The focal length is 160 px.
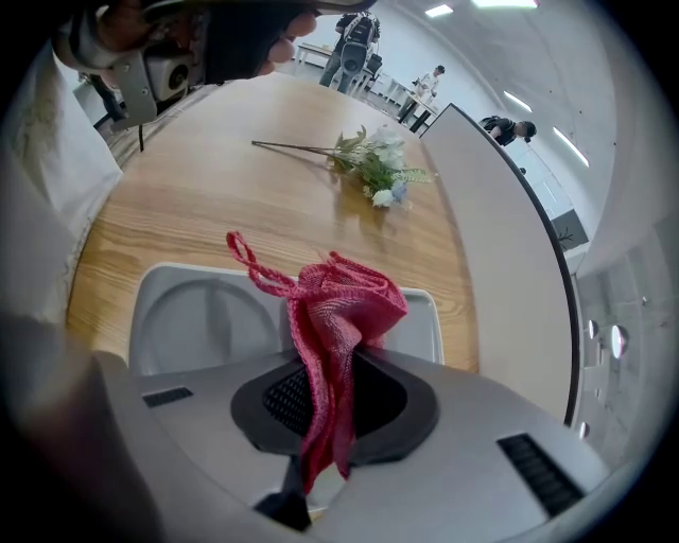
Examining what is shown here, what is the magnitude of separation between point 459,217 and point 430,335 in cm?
49.3

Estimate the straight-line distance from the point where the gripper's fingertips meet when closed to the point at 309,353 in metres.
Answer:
0.025

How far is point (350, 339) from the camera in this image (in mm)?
90

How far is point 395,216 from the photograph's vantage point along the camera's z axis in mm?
324

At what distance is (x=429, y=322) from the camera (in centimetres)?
15.5

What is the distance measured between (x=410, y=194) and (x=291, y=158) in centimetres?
30.2

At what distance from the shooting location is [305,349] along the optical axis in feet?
0.278

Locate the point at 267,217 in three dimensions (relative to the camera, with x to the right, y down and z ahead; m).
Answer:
(-0.100, -0.069, 0.210)

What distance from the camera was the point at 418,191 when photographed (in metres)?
0.412

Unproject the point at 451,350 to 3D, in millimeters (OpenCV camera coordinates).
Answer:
(238, 178, 279)

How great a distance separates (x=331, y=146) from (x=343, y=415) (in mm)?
439

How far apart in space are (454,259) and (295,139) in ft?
1.593

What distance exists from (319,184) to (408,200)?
234mm

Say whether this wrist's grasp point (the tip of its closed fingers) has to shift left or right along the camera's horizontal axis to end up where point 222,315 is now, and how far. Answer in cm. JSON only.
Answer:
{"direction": "left", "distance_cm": 6.7}

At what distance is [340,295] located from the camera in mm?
93

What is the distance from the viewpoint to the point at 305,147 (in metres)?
0.267

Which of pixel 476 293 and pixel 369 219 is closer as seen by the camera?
pixel 369 219

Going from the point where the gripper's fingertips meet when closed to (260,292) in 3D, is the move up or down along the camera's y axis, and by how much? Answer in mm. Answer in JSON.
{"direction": "up", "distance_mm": 36}

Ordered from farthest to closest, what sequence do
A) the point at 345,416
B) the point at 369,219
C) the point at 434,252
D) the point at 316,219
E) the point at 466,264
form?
the point at 466,264 > the point at 434,252 > the point at 369,219 > the point at 316,219 > the point at 345,416

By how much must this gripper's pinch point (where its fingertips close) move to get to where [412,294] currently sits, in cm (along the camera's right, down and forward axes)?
(8.2, -2.5, 5.0)

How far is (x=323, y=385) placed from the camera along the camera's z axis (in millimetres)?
80

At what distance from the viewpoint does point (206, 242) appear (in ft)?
0.541

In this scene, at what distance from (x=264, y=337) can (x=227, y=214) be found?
7.11 inches

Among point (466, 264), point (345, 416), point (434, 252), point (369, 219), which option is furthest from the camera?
point (466, 264)

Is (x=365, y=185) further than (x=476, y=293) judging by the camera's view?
No

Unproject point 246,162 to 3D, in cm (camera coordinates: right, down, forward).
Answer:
(-15.6, -17.5, 22.0)
